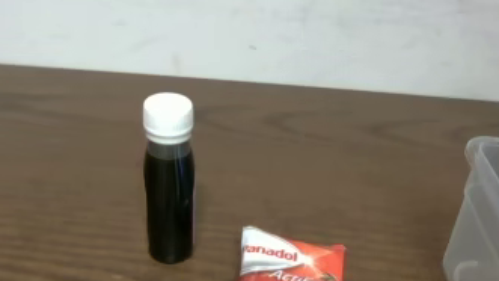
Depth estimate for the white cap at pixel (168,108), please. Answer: 28.9 centimeters
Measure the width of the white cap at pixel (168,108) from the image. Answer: 2.8 centimeters
